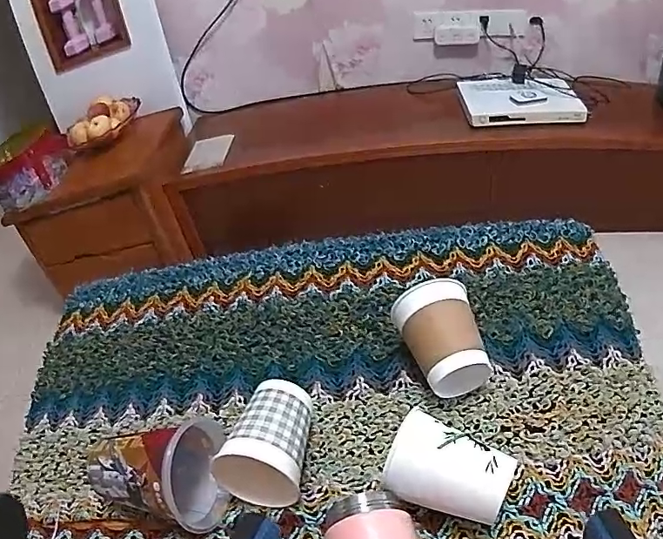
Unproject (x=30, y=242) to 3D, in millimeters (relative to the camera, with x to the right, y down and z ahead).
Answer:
(-898, -122, 1421)

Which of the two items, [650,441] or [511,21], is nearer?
[650,441]

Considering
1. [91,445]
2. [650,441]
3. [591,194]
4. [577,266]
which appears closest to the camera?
[650,441]

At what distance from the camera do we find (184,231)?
1538 mm

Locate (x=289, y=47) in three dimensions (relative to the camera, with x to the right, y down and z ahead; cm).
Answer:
(-15.3, -69.0, 156.9)

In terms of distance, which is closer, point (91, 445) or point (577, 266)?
point (91, 445)

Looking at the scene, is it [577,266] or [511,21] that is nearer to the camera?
[577,266]

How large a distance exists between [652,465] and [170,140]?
1.454 meters

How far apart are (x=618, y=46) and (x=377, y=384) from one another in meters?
1.532

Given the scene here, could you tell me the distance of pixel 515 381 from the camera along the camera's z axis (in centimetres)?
44.4

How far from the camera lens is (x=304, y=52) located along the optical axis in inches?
62.24

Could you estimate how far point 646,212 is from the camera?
142.0 cm

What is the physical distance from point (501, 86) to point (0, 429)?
1.814 m

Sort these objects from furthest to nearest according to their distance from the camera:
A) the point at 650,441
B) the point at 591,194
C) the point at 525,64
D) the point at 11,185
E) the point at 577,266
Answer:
the point at 525,64 > the point at 591,194 > the point at 11,185 > the point at 577,266 > the point at 650,441

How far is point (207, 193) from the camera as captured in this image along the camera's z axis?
4.849ft

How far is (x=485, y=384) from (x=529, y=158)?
1040 mm

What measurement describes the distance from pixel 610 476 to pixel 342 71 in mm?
1497

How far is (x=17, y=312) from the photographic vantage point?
181.9cm

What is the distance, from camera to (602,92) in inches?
57.33

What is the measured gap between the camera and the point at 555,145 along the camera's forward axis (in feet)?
4.246

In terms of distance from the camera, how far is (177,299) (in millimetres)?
614

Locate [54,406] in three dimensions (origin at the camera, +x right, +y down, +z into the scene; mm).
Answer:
(-320, 135, 540)

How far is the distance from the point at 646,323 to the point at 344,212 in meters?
0.877
